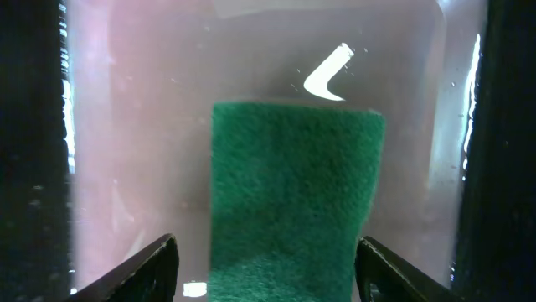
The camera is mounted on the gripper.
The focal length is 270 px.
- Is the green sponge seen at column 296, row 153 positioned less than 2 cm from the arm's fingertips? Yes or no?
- no
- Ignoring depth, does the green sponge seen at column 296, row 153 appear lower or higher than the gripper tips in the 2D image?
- higher
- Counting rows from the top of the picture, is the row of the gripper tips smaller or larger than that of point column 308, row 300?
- smaller
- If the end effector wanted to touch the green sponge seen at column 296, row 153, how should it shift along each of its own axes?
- 1.0 cm to the right, then 3.4 cm up, then 0.7 cm forward
